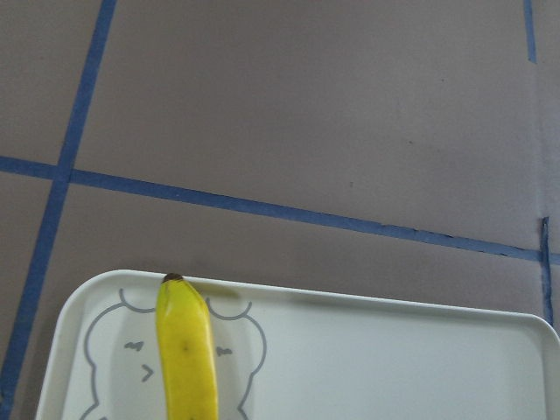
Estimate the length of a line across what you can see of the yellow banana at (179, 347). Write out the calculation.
Real size ~ 3.0 cm
Edge pixels: (159, 350), (213, 344)
Size in pixels = sqrt((213 - 159)**2 + (350 - 344)**2) = 54 px
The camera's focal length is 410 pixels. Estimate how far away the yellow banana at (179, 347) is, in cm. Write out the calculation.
Distance from the camera = focal length * real size / size in pixels = 410 * 3.0 / 54 = 22.8 cm
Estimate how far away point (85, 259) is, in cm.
25.8
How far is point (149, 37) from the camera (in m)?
0.304
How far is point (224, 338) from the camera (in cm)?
27.0
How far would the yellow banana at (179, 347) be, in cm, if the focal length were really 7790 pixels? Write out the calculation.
Distance from the camera = focal length * real size / size in pixels = 7790 * 3.0 / 54 = 432.8 cm
